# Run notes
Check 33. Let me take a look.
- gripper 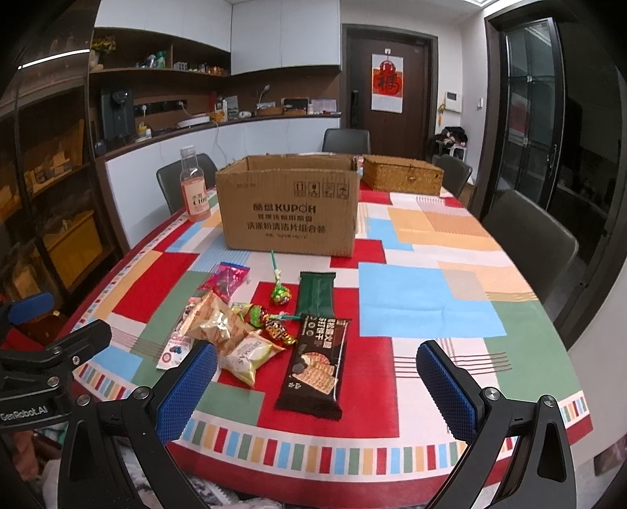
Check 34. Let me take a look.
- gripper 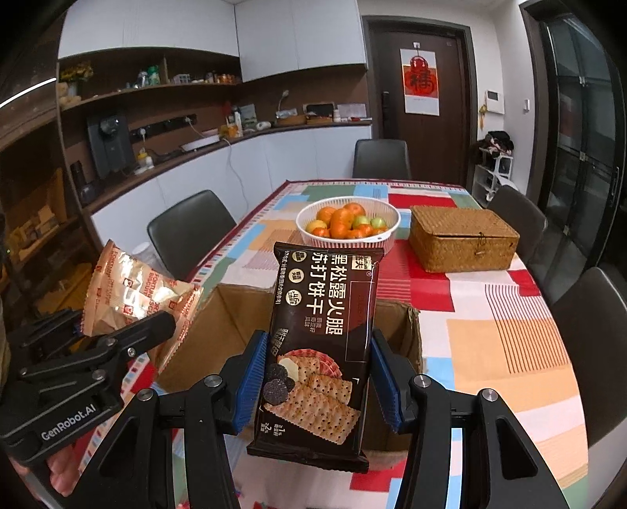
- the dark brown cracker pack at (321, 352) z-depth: 11.1 centimetres
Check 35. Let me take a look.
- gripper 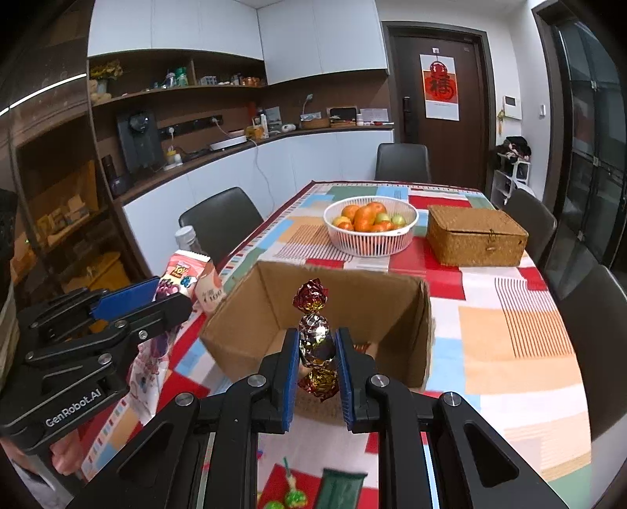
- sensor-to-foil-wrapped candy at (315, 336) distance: 10.7 centimetres
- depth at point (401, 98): 172.2 centimetres
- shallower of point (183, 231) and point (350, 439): point (350, 439)
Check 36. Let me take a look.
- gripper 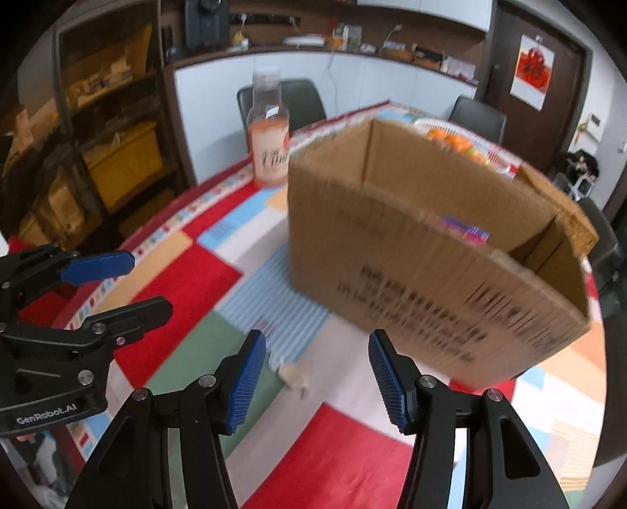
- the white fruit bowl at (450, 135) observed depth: 47.0 centimetres
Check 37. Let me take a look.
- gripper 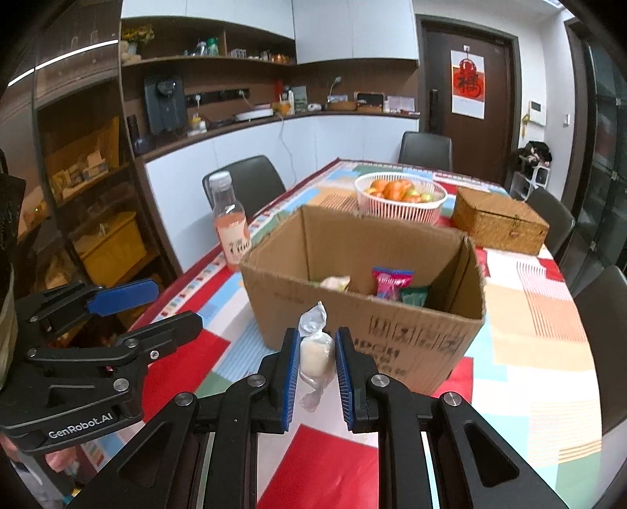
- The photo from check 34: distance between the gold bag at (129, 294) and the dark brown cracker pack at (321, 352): 12.3 centimetres
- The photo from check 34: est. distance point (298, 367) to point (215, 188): 146.9 centimetres
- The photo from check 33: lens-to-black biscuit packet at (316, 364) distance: 23.5 centimetres
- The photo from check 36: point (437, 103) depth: 133.7 centimetres
